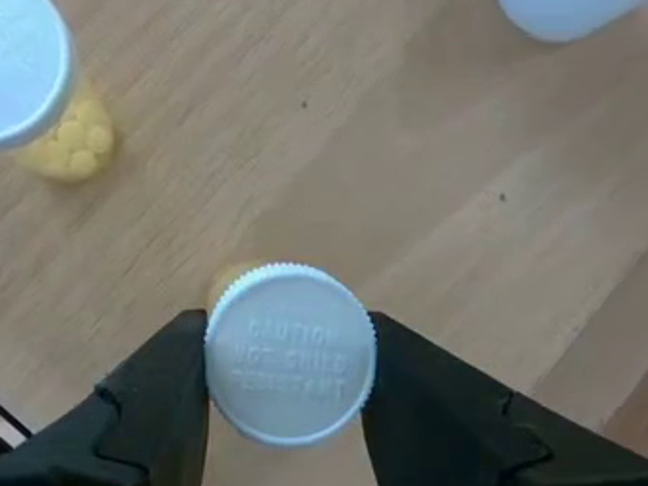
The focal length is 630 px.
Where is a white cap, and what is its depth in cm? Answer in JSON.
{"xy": [289, 355], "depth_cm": 9.3}
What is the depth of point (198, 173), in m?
0.154
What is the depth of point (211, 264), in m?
0.153
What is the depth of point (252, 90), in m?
0.155
